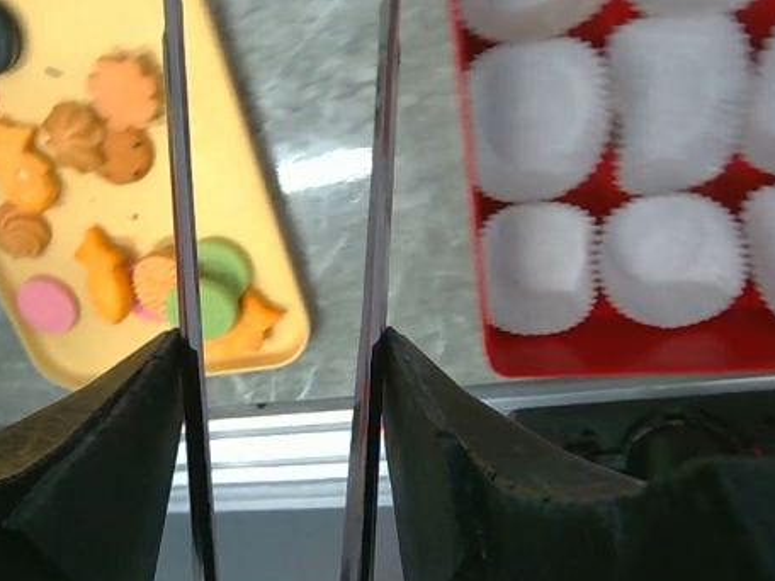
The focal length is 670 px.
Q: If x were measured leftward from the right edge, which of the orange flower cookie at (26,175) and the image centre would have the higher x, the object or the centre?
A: the object
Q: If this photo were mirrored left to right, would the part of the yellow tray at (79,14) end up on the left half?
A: no
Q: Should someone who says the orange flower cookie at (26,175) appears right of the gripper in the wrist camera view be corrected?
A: yes
